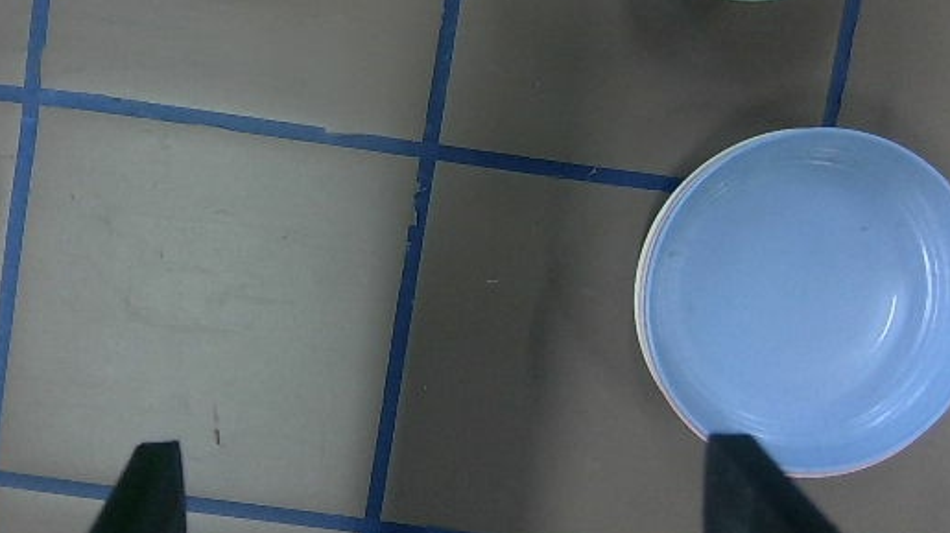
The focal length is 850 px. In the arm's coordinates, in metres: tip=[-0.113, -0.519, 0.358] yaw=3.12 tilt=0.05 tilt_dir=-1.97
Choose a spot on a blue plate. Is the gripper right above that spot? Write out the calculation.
Blue plate: at (799, 262)
Spot straight below the gripper: (382, 207)
Offset right in the picture ≈ 0.255 m
Offset up in the picture ≈ -0.036 m
Picture right, in the arm's axes = (cos(yaw), sin(yaw)) = (cos(3.12), sin(3.12)) = (-1.000, 0.022)
Picture up, in the arm's axes = (-sin(yaw), cos(yaw)) = (-0.022, -1.000)
Move = offset right × picture right + offset up × picture up = 0.255 × (-1.000, 0.022) + (-0.036) × (-0.022, -1.000) = (-0.254, 0.042) m
Goal = tip + move = (-0.113, -0.519) + (-0.254, 0.042) = (-0.367, -0.477) m
Length of the move = √((-0.254)² + 0.042²) = 0.257 m
Lined up (within 0.02 m)? 0.257 ≥ 0.02, so no
